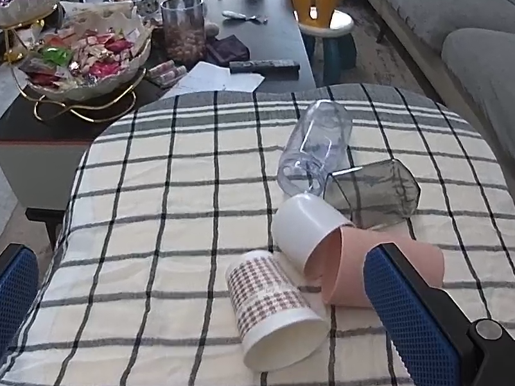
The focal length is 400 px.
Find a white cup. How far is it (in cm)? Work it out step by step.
Pixel: (303, 221)
Edge pixels: (287, 257), (328, 204)
Apparent size = √((328 - 287)² + (257 - 204)²) = 67 px
Actual size ≈ 6.3 cm
Distance from the camera = focal length × actual size / apparent size = 400 × 6.3 / 67 = 37.6 cm
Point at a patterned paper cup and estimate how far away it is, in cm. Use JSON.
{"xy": [278, 326], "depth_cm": 25.9}
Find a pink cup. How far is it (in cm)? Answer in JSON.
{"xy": [342, 286], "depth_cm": 29.7}
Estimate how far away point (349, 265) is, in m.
0.297
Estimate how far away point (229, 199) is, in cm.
45.5
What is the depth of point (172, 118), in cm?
59.1
